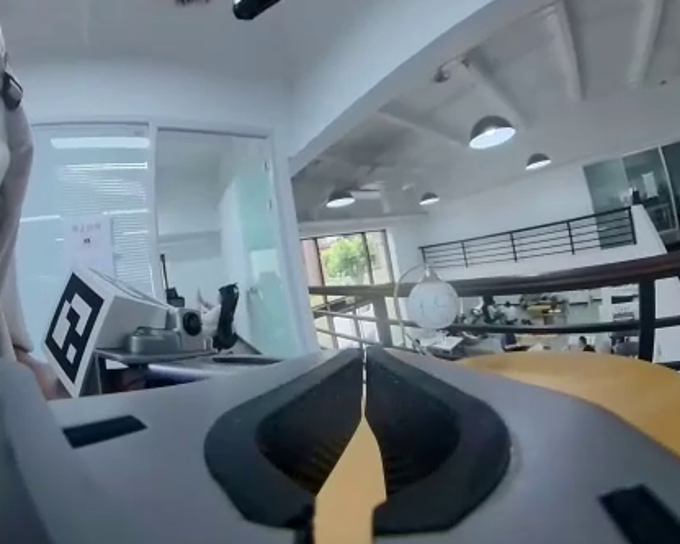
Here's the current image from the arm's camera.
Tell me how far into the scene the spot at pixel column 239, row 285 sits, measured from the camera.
298.9 cm.

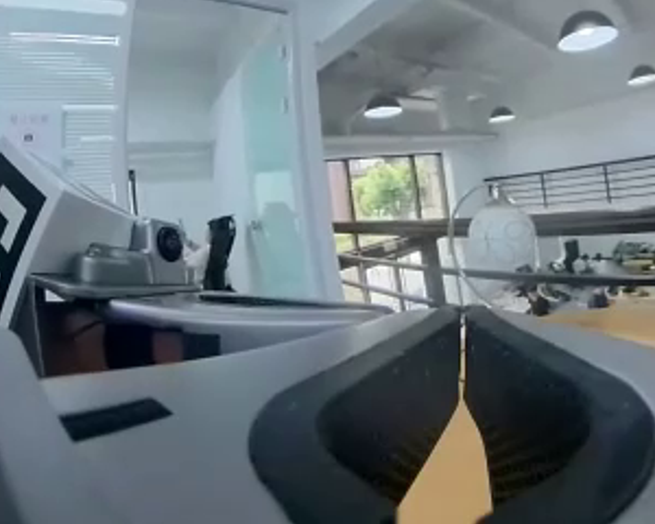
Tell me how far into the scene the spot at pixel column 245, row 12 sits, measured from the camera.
173.7 cm.

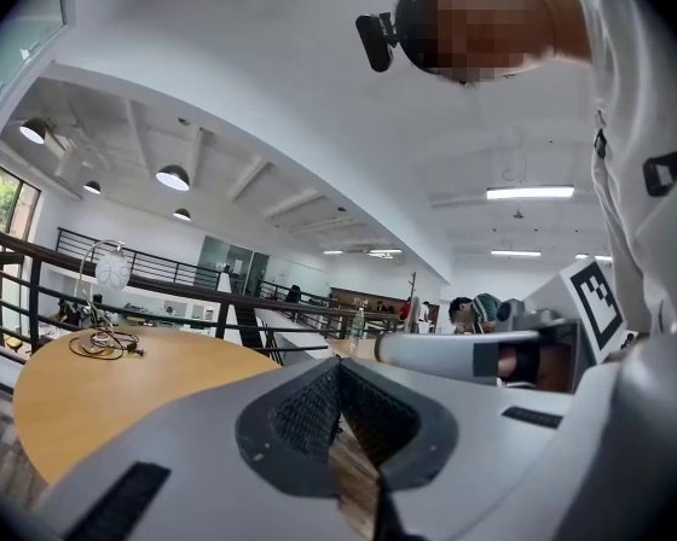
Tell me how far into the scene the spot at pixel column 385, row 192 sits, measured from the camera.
240.0 cm.

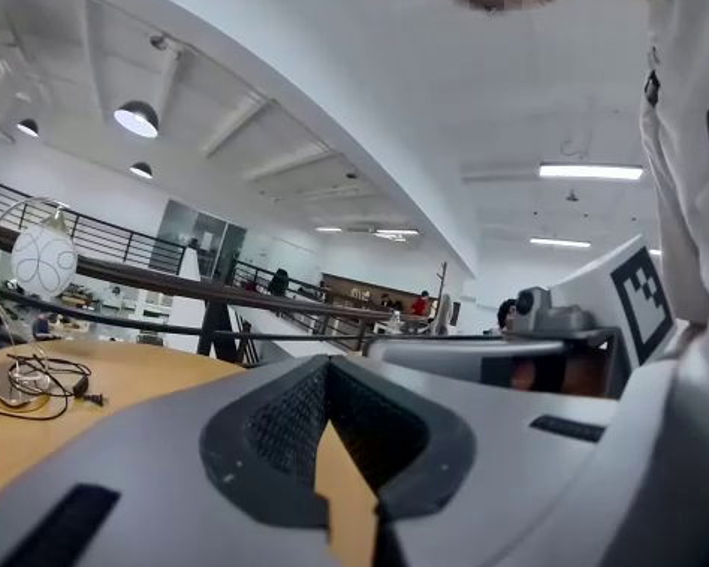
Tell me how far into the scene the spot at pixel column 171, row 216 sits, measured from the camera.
427.6 cm.

